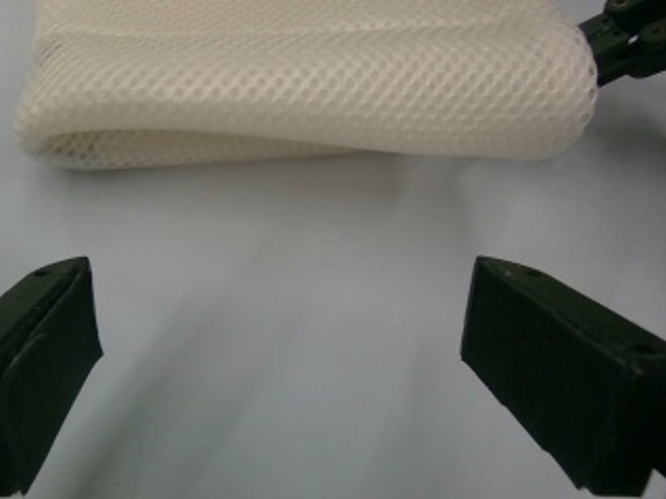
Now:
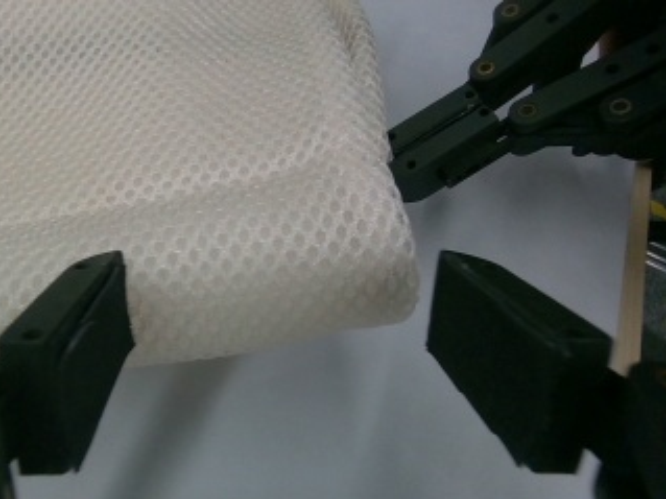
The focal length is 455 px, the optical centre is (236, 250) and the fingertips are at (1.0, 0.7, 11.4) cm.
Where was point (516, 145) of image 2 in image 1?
[639, 65]
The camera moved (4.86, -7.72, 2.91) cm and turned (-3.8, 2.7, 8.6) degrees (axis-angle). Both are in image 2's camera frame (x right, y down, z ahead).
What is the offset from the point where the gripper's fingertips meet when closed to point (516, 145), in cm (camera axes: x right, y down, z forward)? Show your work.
Match in image 1: (639, 65)
Lens distortion: small
Without the rotation = (639, 65) rotated by (3.8, -2.7, -8.6) degrees = (581, -20)
Shift in y = -20 - 145 = -165 px
Pixels from centre = -20 - 250 = -270 px
Depth = (focal length * move down - pixels from centre * move ahead) / shift = (455 * (-7.72) - (-270) * 2.91) / (-165) = (-3512.6 - (-785.7)) / (-165) = -2726.9 / (-165) = 16.5 cm
Right of the camera: about 10.3 cm
Down from the camera: about -3.9 cm
Offset = (right, down, depth) - fingertips = (10.3, -3.9, 16.5) - (1.0, 0.7, 11.4) = (9.3, -4.6, 5.1) cm
Between the fingers? no
